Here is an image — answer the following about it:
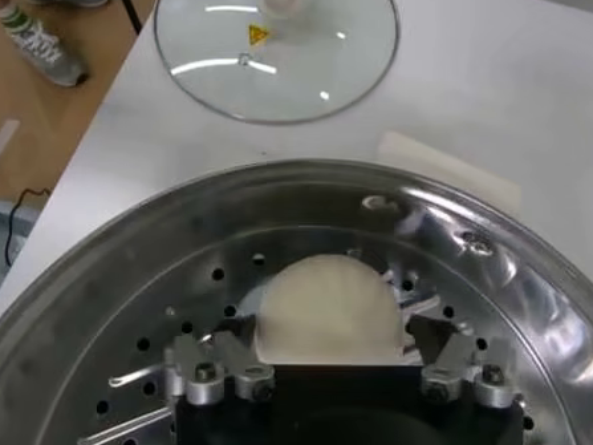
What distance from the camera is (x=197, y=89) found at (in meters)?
0.476

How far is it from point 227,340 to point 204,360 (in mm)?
19

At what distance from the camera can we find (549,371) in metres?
0.213

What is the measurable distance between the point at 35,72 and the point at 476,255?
1582 millimetres

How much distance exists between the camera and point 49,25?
1470mm

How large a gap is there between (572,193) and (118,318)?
1.441 feet

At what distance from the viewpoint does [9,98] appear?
1368 millimetres

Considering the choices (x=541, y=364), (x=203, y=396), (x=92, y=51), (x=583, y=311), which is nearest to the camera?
(x=203, y=396)

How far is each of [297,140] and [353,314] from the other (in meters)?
0.277

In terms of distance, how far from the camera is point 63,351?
216 millimetres

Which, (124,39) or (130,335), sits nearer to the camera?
(130,335)

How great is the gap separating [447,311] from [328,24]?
38.4 cm

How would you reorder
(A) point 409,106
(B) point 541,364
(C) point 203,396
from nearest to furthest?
(C) point 203,396 < (B) point 541,364 < (A) point 409,106

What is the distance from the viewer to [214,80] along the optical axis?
1.572 ft

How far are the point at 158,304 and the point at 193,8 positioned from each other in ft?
1.304

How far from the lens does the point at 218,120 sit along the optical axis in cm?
46.7

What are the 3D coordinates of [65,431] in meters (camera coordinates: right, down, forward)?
(-0.117, 0.106, 0.224)

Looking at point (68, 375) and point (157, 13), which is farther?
point (157, 13)

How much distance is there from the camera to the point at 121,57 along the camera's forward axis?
143.1 centimetres

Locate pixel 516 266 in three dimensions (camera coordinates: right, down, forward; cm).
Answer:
(10.2, 2.0, 19.6)

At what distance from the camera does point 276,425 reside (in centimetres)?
13.2

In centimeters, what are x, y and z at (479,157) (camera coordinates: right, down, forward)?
(19.3, -6.8, 45.0)

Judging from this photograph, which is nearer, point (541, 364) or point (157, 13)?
point (541, 364)
